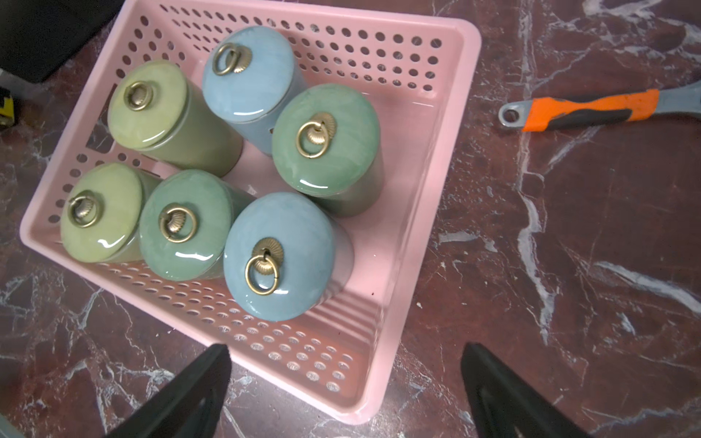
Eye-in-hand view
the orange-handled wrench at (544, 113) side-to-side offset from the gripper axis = 17 centimeters to the right
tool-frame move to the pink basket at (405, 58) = 5 centimeters to the right, then 11 centimeters up, then 18 centimeters forward
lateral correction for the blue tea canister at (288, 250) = 4 centimeters to the left
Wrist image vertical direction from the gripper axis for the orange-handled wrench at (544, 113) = Up
